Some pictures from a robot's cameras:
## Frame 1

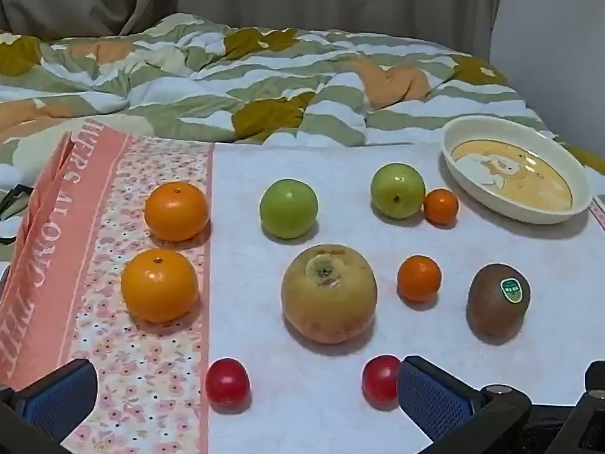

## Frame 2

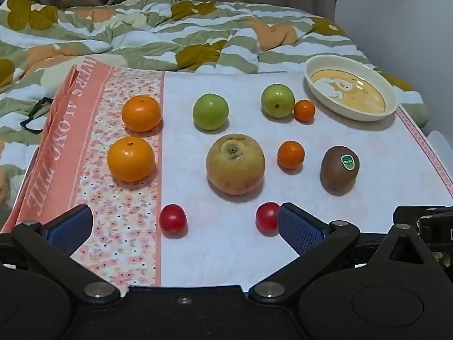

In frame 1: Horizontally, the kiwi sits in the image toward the right.
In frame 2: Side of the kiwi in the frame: right.
